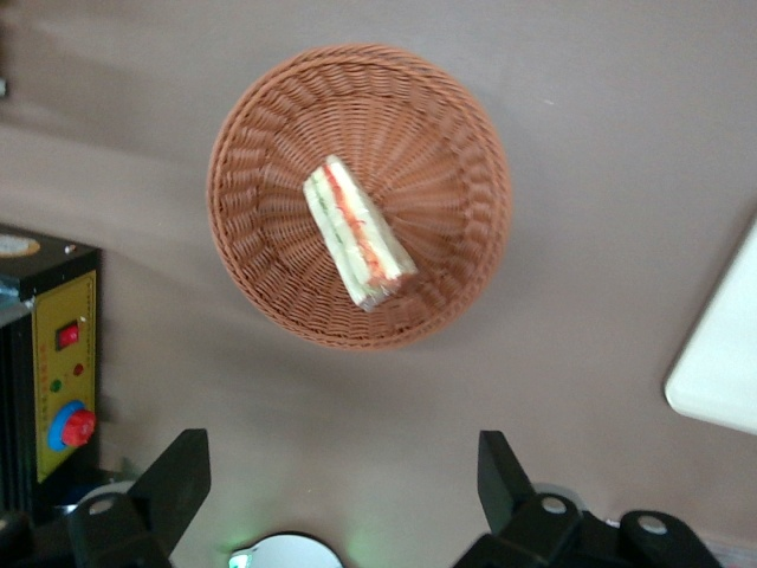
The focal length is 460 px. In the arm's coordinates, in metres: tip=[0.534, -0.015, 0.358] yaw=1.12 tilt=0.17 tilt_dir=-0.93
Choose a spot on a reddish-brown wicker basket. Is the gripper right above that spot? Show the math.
Reddish-brown wicker basket: pixel (411, 133)
Spot straight below the gripper: (387, 265)
Gap right in the picture ≈ 0.018 m
Gap up in the picture ≈ 0.108 m
Picture right, in the arm's axes = (cos(yaw), sin(yaw)) = (cos(1.12), sin(1.12)) = (0.436, 0.900)
Picture up, in the arm's axes = (-sin(yaw), cos(yaw)) = (-0.900, 0.436)
Move = gap right × picture right + gap up × picture up = 0.018 × (0.436, 0.900) + 0.108 × (-0.900, 0.436) = (-0.089, 0.063) m
Goal = tip + move = (0.534, -0.015) + (-0.089, 0.063) = (0.445, 0.048) m
Distance to move = √((-0.089)² + 0.063²) = 0.109 m
Lined up (within 0.02 m)? 0.109 ≥ 0.02, so no
